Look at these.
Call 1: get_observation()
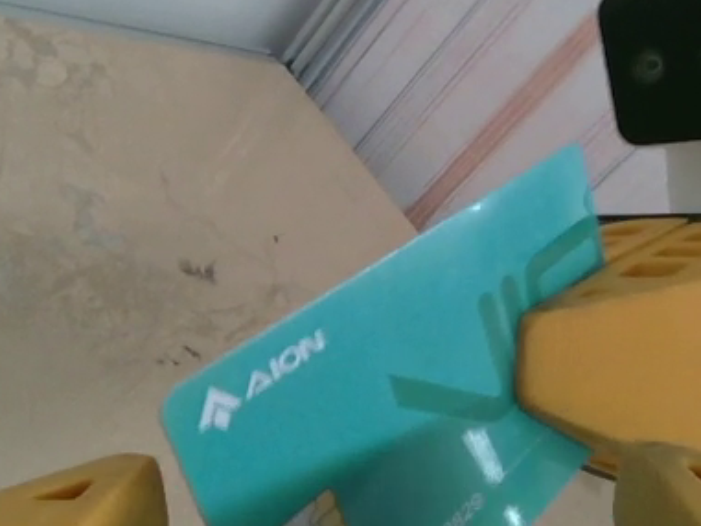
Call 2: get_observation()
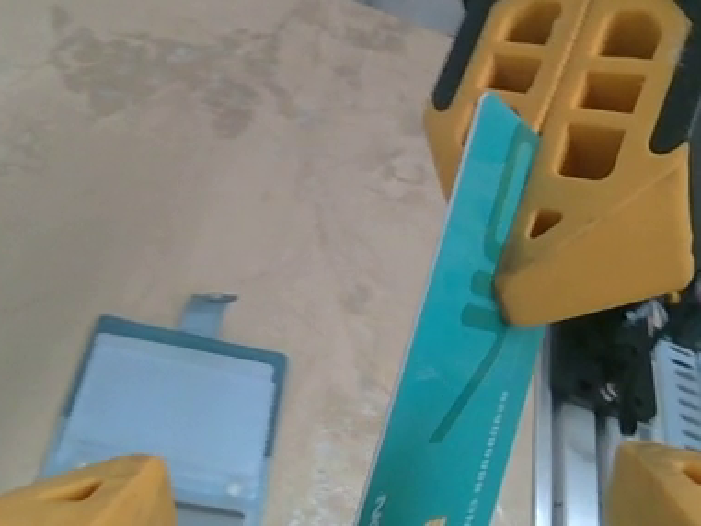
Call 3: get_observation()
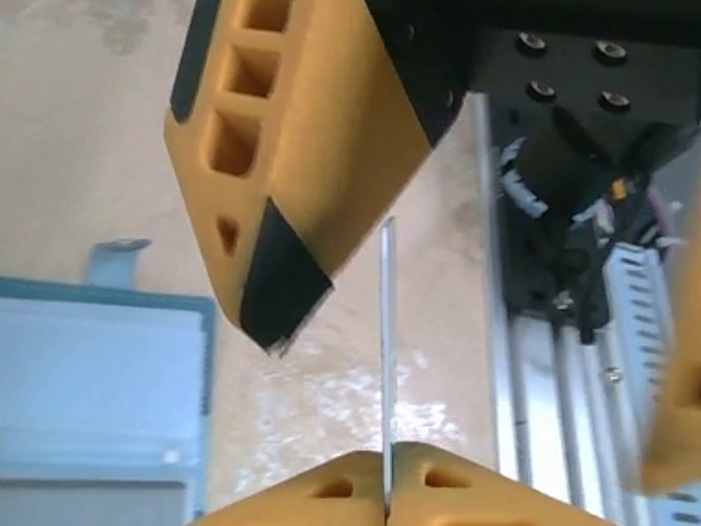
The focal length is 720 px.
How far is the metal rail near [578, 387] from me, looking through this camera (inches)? 16.1
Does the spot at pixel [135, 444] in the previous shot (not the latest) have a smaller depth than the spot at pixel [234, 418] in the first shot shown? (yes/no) no
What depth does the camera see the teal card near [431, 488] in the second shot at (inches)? 4.9
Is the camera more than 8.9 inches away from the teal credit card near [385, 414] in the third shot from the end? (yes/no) no
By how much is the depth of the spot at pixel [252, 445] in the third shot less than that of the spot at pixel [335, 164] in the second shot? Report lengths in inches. 7.0
